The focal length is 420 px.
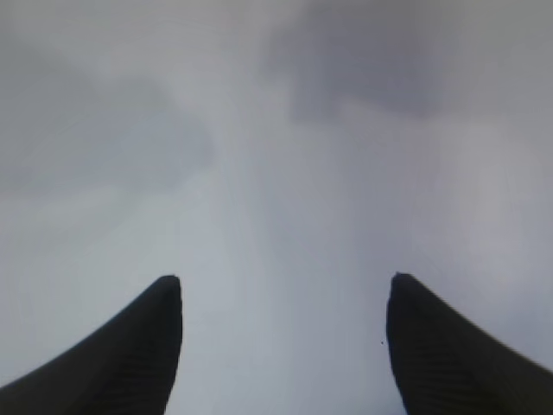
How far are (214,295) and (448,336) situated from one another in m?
0.186

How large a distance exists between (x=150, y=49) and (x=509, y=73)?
0.196m

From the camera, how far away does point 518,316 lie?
260 millimetres

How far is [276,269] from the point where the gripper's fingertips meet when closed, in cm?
13.2

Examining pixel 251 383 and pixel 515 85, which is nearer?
pixel 515 85

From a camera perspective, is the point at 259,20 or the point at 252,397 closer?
the point at 259,20

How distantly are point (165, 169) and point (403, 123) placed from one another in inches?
5.37

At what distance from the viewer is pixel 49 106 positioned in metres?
0.234

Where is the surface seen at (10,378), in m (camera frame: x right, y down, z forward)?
(-0.162, 0.112, 0.260)

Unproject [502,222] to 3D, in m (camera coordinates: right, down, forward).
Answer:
(0.132, 0.017, 0.250)

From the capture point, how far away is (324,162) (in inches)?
9.52

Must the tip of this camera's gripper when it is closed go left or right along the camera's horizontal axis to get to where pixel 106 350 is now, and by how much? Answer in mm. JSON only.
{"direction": "left", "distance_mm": 34}

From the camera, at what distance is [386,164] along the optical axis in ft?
0.796

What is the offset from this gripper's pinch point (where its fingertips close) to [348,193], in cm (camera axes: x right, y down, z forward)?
(3.9, -3.2, 12.4)

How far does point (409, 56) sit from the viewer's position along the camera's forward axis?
23.3cm

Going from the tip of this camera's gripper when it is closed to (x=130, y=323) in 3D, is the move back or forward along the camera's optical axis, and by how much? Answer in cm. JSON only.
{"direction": "back", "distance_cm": 3.0}

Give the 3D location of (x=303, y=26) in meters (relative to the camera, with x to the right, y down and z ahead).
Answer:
(0.015, -0.090, 0.230)

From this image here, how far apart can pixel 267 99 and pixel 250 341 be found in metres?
0.144

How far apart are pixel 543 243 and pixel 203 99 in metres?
0.214

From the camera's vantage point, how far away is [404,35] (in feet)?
0.759

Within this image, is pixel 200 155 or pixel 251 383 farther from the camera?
pixel 251 383

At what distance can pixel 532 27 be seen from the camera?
23.2 centimetres

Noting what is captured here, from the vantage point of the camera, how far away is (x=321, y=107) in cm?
23.7

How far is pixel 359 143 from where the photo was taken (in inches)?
9.46

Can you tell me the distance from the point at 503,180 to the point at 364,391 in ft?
0.499
